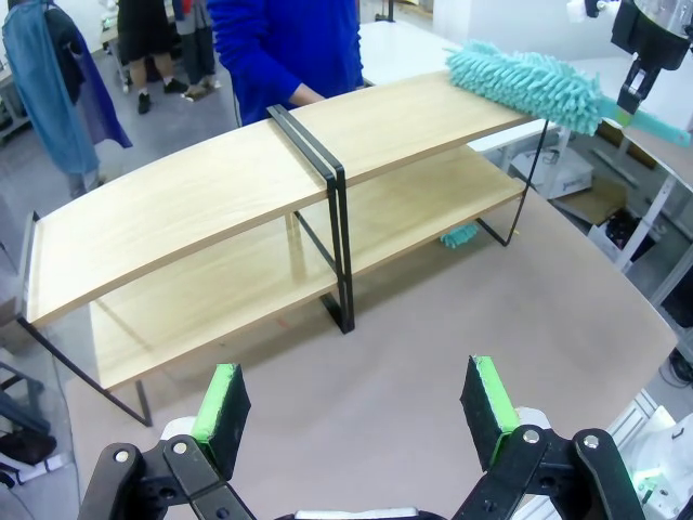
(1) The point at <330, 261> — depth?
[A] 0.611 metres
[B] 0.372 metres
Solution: A
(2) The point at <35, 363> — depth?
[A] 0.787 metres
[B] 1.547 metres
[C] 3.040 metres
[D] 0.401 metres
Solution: B
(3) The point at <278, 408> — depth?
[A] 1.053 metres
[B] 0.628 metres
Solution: B
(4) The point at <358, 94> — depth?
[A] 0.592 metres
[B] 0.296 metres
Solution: A
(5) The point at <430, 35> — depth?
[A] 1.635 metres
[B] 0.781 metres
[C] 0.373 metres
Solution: A
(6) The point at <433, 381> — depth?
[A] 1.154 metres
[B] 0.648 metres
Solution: B
